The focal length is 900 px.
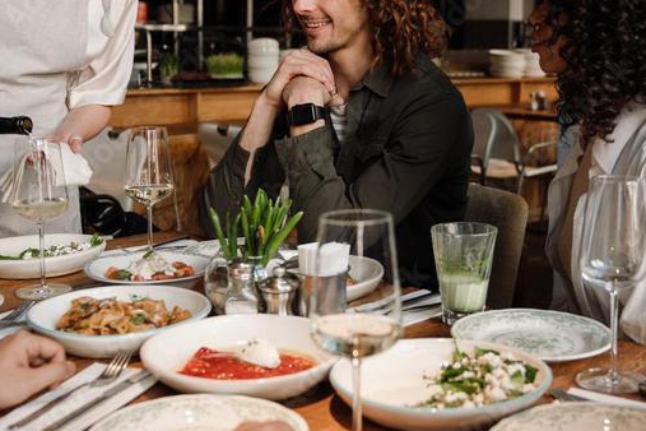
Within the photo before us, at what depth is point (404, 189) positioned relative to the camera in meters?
2.09

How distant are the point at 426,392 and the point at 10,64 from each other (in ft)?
5.33

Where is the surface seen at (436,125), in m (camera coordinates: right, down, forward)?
(0.28, -0.22, 2.16)

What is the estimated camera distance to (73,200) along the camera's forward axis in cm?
237

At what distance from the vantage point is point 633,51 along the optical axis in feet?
5.81

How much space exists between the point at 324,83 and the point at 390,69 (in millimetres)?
189

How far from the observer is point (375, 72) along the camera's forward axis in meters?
2.29

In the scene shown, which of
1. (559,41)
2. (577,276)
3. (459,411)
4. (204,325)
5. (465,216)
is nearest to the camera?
(459,411)

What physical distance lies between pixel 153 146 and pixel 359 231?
98 centimetres

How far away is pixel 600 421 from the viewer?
104 cm

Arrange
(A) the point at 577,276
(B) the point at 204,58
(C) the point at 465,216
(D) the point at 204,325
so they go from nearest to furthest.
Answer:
(D) the point at 204,325 < (A) the point at 577,276 < (C) the point at 465,216 < (B) the point at 204,58

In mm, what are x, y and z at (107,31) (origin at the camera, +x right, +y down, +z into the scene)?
(-579, -500, 2475)

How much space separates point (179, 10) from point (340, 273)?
21.2 feet

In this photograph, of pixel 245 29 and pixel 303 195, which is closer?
pixel 303 195

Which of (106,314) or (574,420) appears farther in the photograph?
(106,314)

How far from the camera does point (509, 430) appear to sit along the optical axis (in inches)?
40.6

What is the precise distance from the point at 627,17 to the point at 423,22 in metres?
0.63

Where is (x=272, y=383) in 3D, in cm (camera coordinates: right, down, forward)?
(-6, 21, 116)

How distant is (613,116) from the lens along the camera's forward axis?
5.94 feet

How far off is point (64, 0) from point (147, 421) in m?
1.58

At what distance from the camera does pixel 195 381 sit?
117cm

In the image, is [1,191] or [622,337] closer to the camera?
[622,337]

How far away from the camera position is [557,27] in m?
1.93
